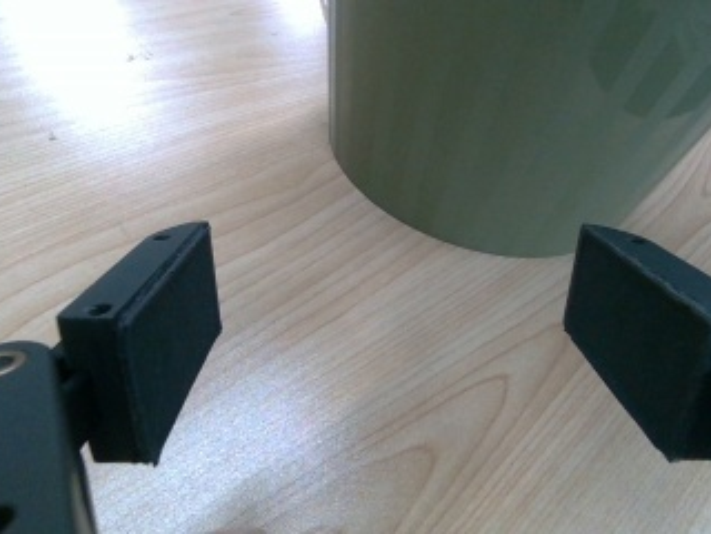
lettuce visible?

No.

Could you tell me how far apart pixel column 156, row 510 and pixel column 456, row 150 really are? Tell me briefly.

Somewhere around 14.8 centimeters.

